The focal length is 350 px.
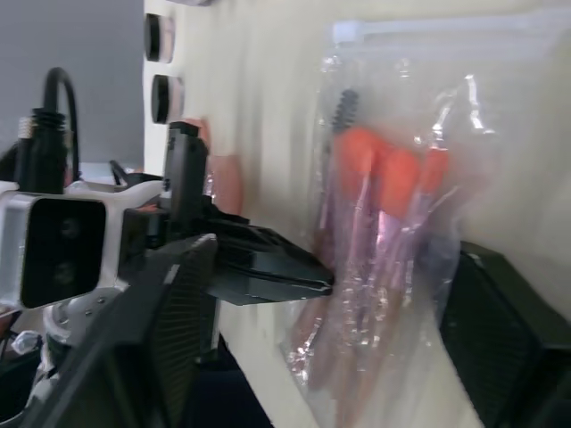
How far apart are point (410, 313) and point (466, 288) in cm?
2.1

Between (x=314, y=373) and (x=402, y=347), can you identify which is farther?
(x=314, y=373)

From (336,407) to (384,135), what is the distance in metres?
0.10

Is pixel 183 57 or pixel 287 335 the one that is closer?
pixel 287 335

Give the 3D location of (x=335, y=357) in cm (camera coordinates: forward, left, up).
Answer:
(12.6, -1.6, -5.3)

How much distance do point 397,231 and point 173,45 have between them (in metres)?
0.41

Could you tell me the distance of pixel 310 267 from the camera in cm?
12.9

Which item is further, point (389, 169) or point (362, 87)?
point (362, 87)

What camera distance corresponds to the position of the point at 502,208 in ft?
0.26

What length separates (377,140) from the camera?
103 mm

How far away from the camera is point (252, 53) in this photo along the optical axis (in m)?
0.21

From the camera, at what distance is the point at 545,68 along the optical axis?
0.239 feet

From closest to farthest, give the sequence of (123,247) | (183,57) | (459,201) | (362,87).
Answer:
(459,201), (362,87), (123,247), (183,57)

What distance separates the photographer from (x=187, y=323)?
0.08m

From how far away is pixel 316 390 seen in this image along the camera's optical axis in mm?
139

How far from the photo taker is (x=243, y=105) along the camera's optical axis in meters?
0.23

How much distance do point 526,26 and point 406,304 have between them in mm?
71

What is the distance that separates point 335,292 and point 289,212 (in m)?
0.06

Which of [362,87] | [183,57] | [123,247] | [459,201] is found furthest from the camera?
[183,57]

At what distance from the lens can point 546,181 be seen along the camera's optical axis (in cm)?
7.3

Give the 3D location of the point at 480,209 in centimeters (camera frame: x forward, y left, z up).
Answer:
(8.0, -4.4, 0.0)

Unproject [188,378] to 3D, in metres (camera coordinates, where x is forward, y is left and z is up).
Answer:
(0.076, 0.022, -0.037)

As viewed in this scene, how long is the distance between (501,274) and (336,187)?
2.34 inches
